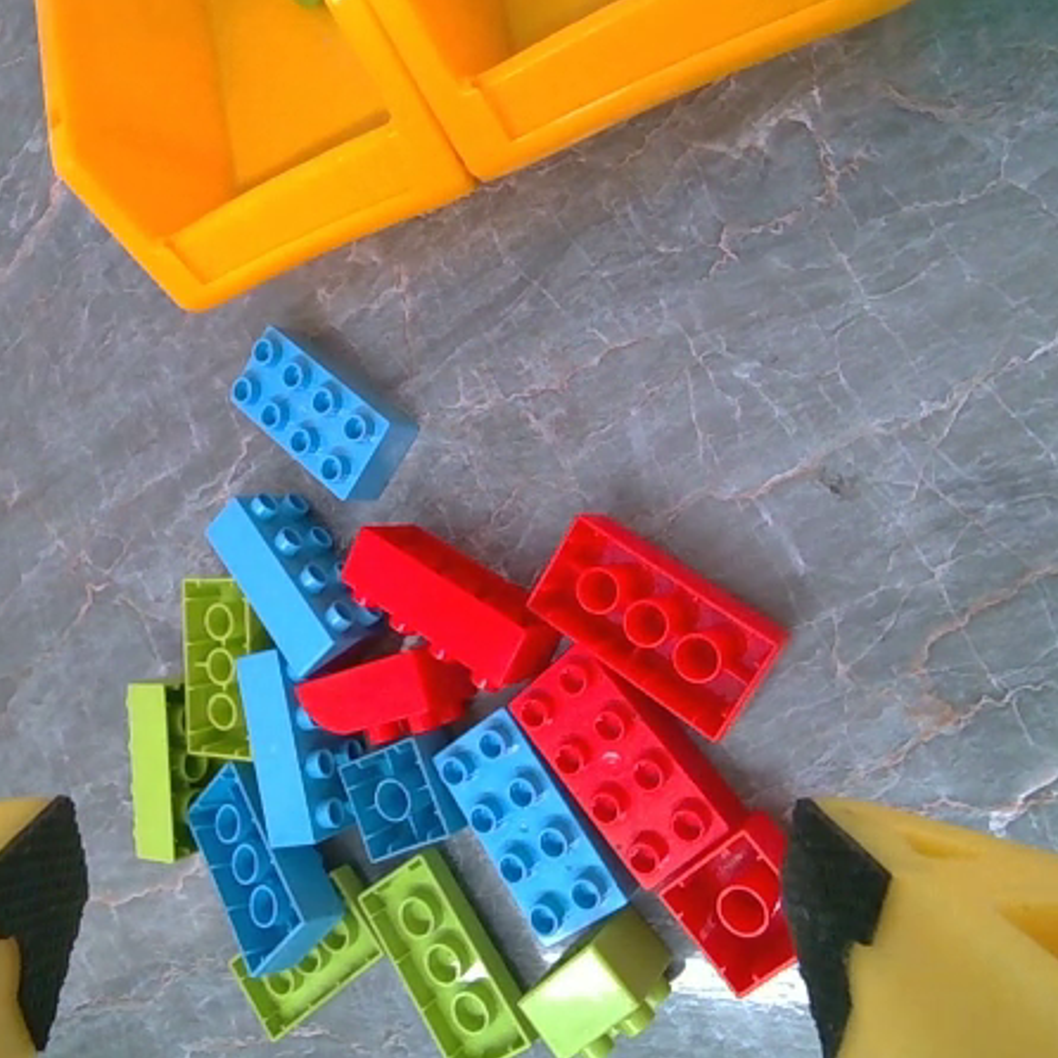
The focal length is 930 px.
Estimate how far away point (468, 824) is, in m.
0.29
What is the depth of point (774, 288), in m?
0.26
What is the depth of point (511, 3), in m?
0.30
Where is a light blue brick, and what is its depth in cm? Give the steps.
Location: (546, 855)
Edges: (470, 731), (587, 923)
Apparent size = √((587 − 470)² + (923 − 731)²) = 225 px
True size ≈ 6.3 cm
Distance from the camera = focal length × true size / apparent size = 930 × 6.3 / 225 = 26.0 cm
